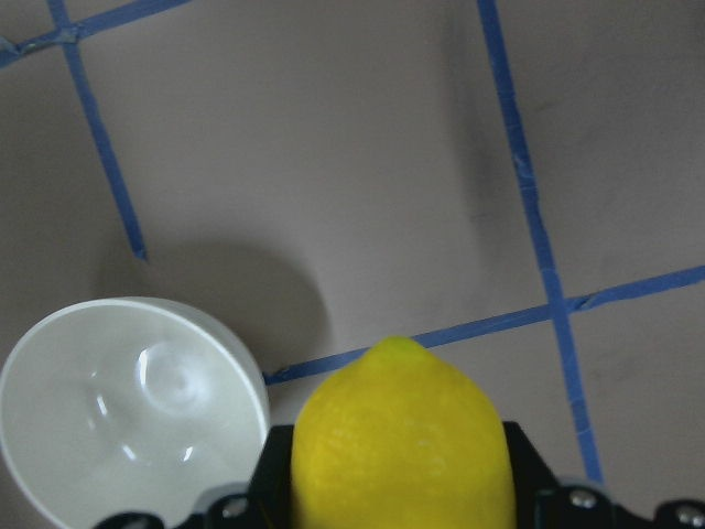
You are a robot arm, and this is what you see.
Between point (x=619, y=466) and point (x=242, y=366), the one lying at greater depth is point (x=619, y=466).
Point (x=203, y=459) sits 0.338 metres from the camera.
The depth of point (x=435, y=81) is 0.297 metres.
The Euclidean distance from point (x=201, y=212) to point (x=619, y=466) measures 0.318 metres.
The estimated distance from point (x=242, y=366) to point (x=497, y=185) is 0.180 metres.
The distance between the lens and point (x=548, y=139) is 0.300 metres.
